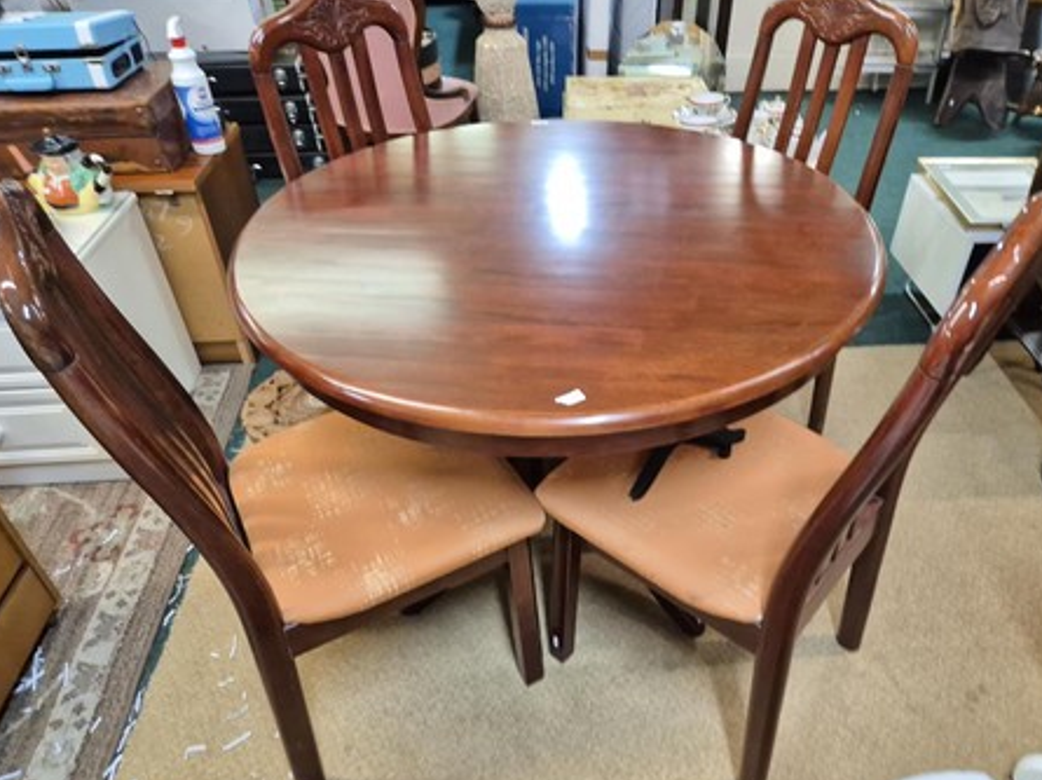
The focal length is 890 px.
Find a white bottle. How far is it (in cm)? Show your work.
Position in the image: (193, 94)
Opposite edges: (172, 17), (211, 153)
Apparent span = sqrt((211 - 172)^2 + (153 - 17)^2) = 141 px
Physical span: about 32.1 cm
Distance from the camera = focal length * physical span / apparent span = 890 * 32.1 / 141 = 202.6 cm
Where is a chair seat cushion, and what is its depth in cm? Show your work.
Position in the image: (368, 514)
Opposite edges: (242, 516), (542, 511)
Apparent span = sqrt((542 - 242)^2 + (516 - 511)^2) = 300 px
Physical span: about 41.9 cm
Distance from the camera = focal length * physical span / apparent span = 890 * 41.9 / 300 = 124.3 cm
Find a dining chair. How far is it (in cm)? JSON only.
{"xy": [780, 504], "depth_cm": 124.7}
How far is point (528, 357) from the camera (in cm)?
107.7
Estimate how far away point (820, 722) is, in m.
1.436
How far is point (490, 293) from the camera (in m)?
1.190
